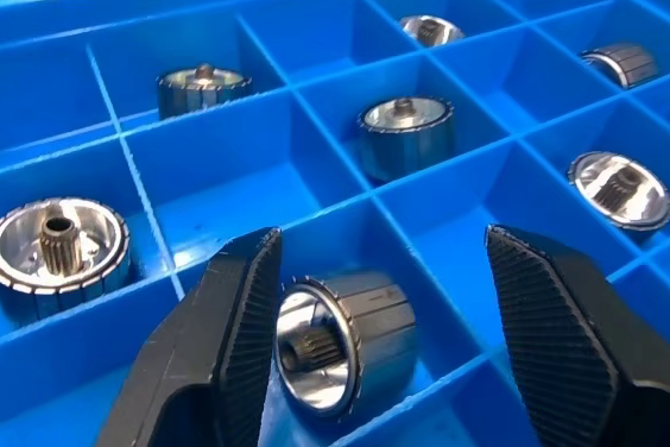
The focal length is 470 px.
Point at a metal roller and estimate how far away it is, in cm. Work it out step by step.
Location: (346, 328)
Edges: (339, 276), (353, 414)
Size in pixels = √((353 − 339)² + (414 − 276)²) = 139 px
Real size ≈ 3.4 cm
Distance = focal length × real size / size in pixels = 470 × 3.4 / 139 = 11.5 cm
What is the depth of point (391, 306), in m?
0.12
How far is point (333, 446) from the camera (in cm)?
9.9
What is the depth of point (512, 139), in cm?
16.1
